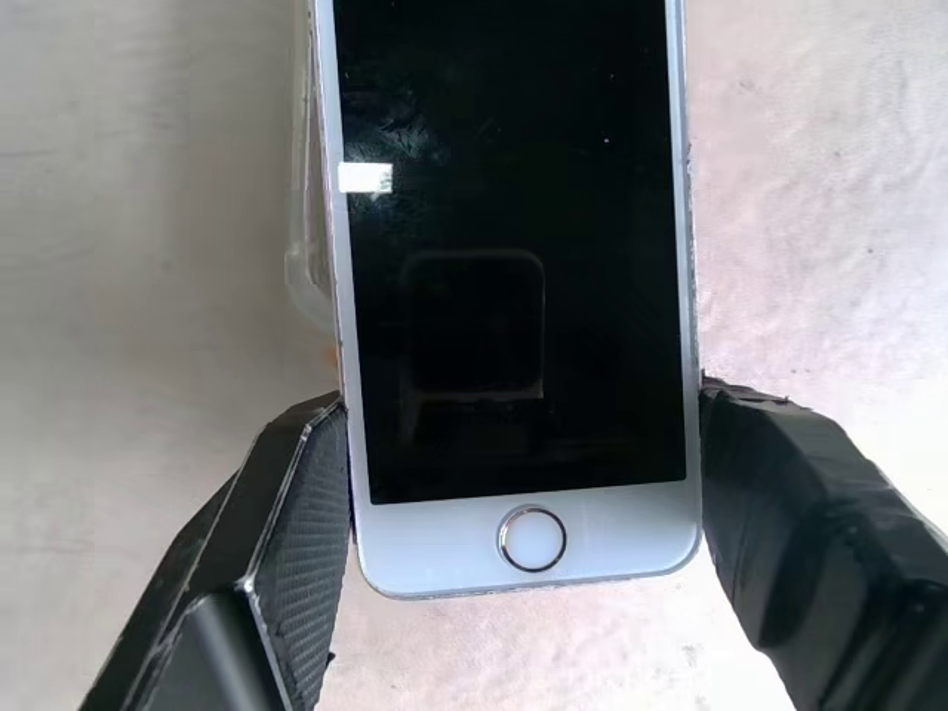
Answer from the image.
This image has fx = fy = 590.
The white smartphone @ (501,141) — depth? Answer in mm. 86mm.
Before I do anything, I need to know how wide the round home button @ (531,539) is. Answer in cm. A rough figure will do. 1cm.
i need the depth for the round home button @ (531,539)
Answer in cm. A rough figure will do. 9cm.
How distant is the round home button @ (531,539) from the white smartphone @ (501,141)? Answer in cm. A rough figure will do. 6cm.
